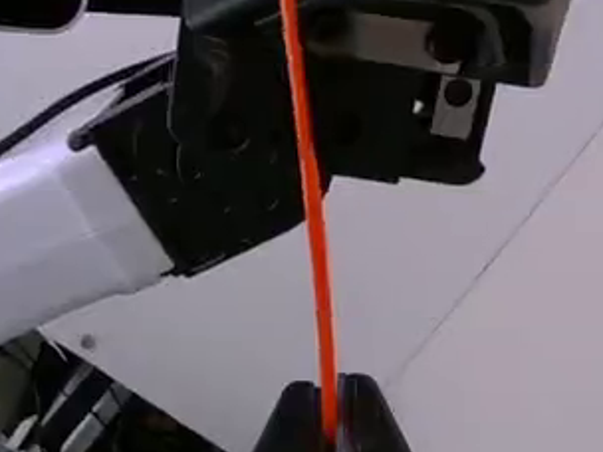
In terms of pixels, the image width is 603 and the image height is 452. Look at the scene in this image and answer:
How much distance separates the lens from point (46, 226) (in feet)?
0.81

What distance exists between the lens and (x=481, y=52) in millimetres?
134

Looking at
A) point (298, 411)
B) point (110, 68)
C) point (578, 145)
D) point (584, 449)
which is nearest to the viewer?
point (298, 411)

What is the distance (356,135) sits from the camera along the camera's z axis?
0.17 m

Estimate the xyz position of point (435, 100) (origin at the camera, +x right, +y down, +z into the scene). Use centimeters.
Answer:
(2.9, -2.7, 16.5)

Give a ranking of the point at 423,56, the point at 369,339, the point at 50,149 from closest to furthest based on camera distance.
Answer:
the point at 423,56, the point at 50,149, the point at 369,339

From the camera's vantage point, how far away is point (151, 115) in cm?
22.7

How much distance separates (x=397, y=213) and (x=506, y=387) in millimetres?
218

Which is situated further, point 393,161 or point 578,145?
point 578,145

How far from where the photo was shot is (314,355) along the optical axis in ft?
2.88

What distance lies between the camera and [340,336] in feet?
2.87

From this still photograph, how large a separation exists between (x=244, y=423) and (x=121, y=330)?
17.4cm

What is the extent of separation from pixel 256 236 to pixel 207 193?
20 millimetres

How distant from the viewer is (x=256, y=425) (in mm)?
902

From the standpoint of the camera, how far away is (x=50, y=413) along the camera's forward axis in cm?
189.9

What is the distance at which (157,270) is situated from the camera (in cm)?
24.9

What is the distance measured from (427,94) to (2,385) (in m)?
1.82

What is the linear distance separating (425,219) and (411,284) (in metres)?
0.07

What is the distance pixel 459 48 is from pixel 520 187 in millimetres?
729

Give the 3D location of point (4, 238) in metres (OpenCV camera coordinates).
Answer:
(-0.093, 0.004, 0.250)

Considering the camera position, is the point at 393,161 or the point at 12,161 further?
the point at 12,161

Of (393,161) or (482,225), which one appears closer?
(393,161)

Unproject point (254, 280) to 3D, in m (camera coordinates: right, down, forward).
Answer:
(-0.049, 0.056, 0.846)
